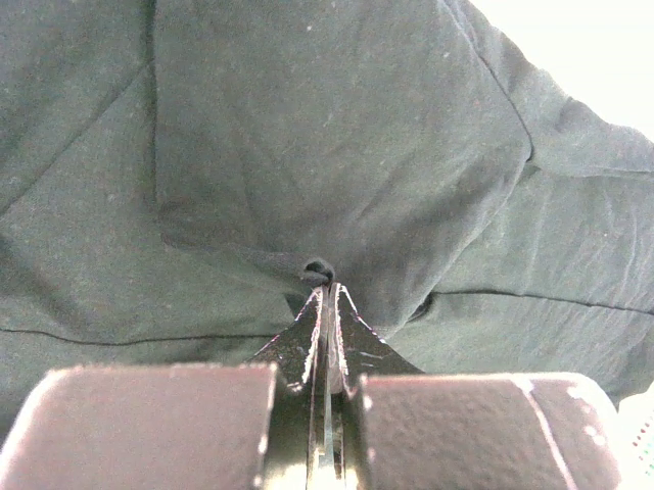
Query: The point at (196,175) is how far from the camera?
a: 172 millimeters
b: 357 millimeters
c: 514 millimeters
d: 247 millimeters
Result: a
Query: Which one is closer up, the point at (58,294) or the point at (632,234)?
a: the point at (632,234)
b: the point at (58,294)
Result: b
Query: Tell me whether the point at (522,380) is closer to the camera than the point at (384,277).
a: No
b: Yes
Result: b
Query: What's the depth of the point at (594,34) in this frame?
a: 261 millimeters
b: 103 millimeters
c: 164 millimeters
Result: a
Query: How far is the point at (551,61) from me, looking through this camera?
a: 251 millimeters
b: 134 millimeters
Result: a
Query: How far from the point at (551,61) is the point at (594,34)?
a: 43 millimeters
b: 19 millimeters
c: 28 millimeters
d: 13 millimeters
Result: a
